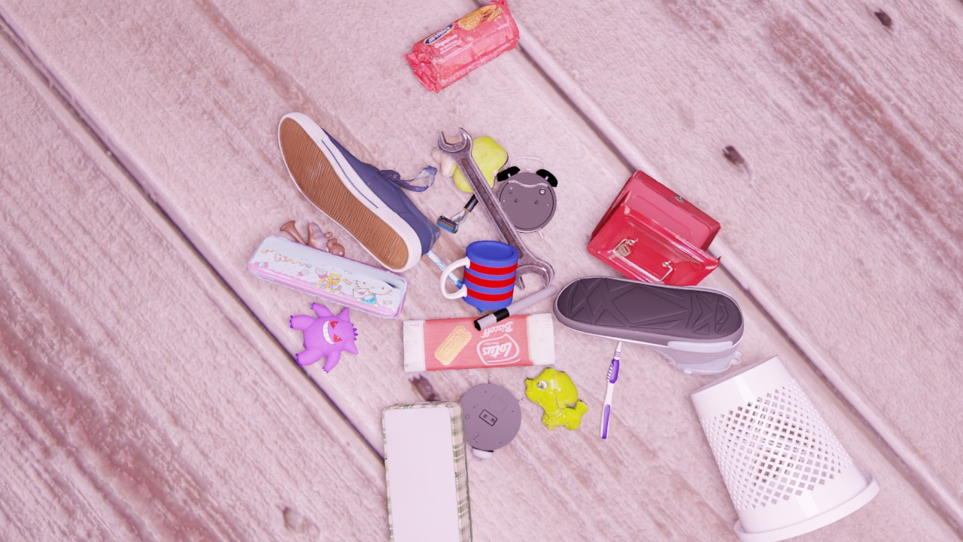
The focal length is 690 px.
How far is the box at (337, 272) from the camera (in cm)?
97.1
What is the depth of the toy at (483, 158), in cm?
102.7
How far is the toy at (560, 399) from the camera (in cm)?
101.3
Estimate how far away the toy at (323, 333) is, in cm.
100.2
